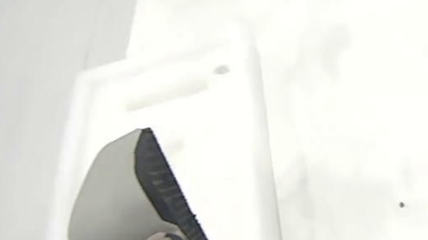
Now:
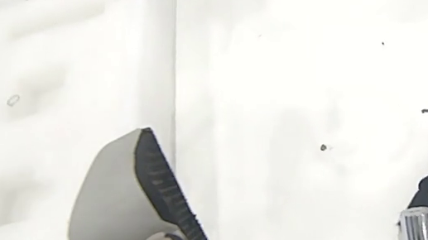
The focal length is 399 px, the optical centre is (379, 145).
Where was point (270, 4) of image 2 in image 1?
[342, 74]
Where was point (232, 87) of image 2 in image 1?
[318, 150]
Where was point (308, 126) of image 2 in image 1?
[386, 185]
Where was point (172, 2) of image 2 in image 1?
[258, 72]
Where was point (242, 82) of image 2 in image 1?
[326, 146]
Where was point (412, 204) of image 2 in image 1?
out of view
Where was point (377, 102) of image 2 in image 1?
out of view
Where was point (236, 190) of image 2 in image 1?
out of view
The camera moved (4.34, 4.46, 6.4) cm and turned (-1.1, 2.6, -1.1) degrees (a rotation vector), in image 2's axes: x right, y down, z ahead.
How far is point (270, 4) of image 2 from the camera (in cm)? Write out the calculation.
In image 1: (342, 74)
Lens distortion: small
With the camera's turn undone = (342, 74) rotated by (1.1, -2.6, 1.1) degrees = (325, 65)
Shift in y = 65 - 4 = 61 px
Pixels from centre = 65 - 145 = -80 px
Depth = (focal length * move down - pixels from centre * move ahead) / shift = (399 * 4.46 - (-80) * 6.4) / 61 = (1779.54 - (-512)) / 61 = 2291.54 / 61 = 37.6 cm
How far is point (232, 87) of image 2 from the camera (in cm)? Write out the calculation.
In image 1: (318, 150)
Lens distortion: small
With the camera's turn undone = (318, 150) rotated by (1.1, -2.6, 1.1) degrees = (299, 141)
Shift in x = 299 - 232 = 67 px
Pixels from centre = 299 - 379 = -80 px
Depth = (focal length * move right - pixels from centre * move ahead) / shift = (399 * 4.34 - (-80) * 6.4) / 67 = (1731.66 - (-512)) / 67 = 2243.66 / 67 = 33.5 cm
